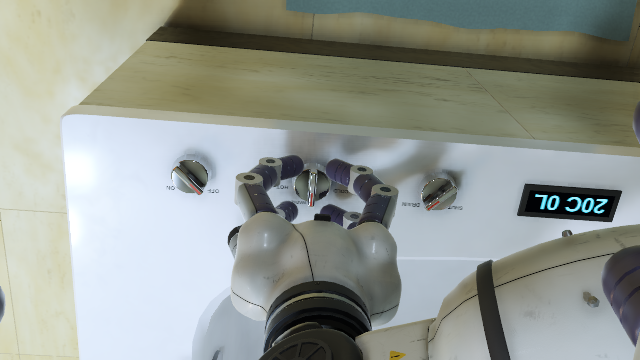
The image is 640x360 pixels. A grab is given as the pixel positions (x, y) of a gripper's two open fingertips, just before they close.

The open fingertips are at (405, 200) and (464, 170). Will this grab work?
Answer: Yes

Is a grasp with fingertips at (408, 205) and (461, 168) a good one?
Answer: Yes

